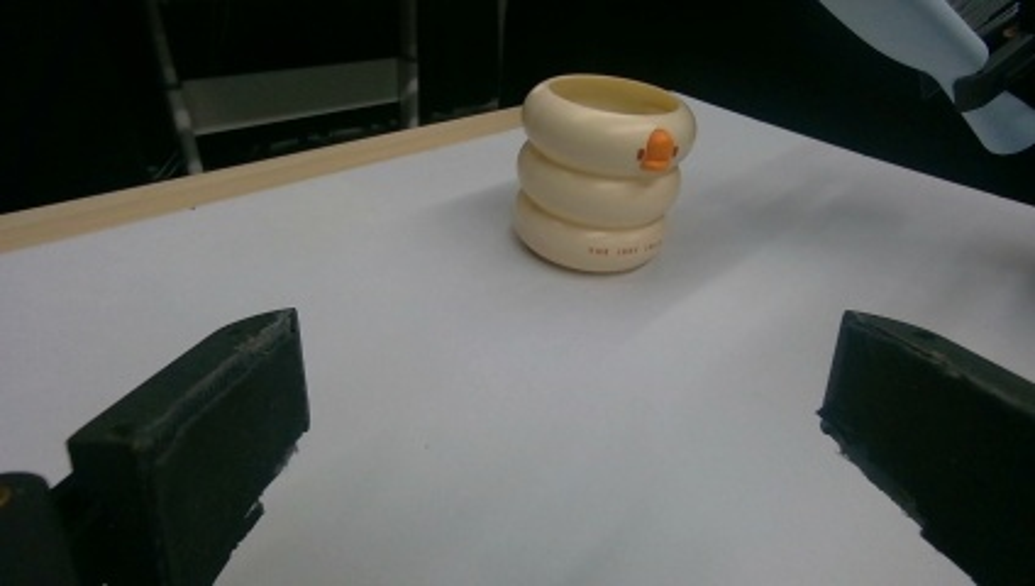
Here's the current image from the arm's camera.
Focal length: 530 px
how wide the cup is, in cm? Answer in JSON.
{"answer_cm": 9.5}
